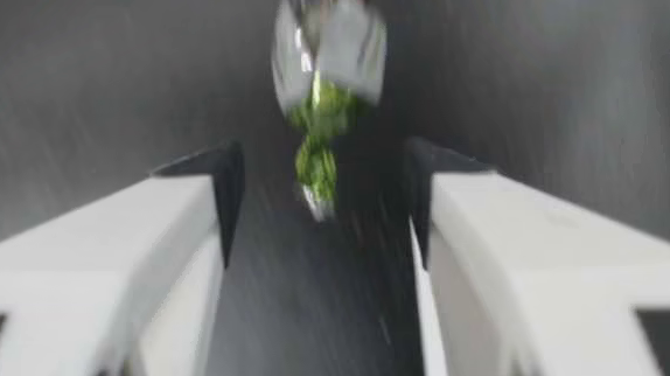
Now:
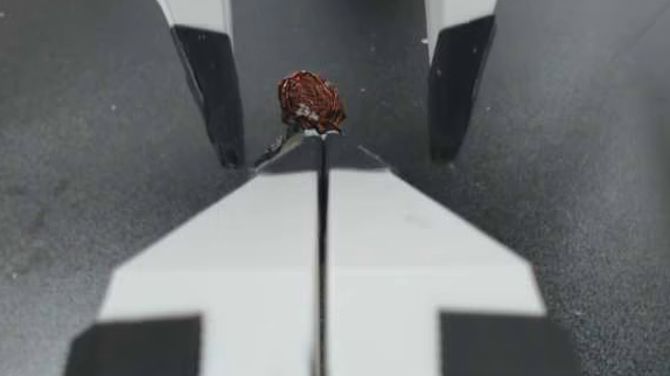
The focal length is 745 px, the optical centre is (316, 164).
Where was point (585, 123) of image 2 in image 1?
[586, 41]
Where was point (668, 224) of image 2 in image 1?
[663, 133]
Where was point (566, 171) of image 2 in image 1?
[568, 86]
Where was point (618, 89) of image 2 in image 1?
[617, 8]
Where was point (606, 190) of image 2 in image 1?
[605, 104]
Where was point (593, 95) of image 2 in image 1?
[594, 14]
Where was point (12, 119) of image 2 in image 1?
[36, 53]
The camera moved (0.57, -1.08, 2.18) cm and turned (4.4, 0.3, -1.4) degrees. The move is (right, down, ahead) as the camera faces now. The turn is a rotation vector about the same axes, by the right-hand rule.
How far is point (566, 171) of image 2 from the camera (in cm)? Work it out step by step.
Same point in image 1: (568, 86)
Lens distortion: small
Without the rotation = (568, 86) rotated by (-4.4, -0.3, 1.4) degrees = (564, 150)
Shift in y = 150 - 171 = -21 px
Pixels from centre = 150 - 164 = -14 px
Depth = (focal length * move down - pixels from centre * move ahead) / shift = (745 * (-1.08) - (-14) * 2.18) / (-21) = (-804.6 - (-30.52)) / (-21) = -774.08 / (-21) = 36.9 cm
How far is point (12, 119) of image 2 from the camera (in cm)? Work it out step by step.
Same point in image 1: (36, 53)
Lens distortion: small
Without the rotation = (36, 53) rotated by (-4.4, -0.3, 1.4) degrees = (36, 104)
Shift in x = 36 - 12 = 24 px
Pixels from centre = 36 - 316 = -280 px
Depth = (focal length * move right - pixels from centre * move ahead) / shift = (745 * 0.57 - (-280) * 2.18) / 24 = (424.65 - (-610.4)) / 24 = 1035.05 / 24 = 43.1 cm
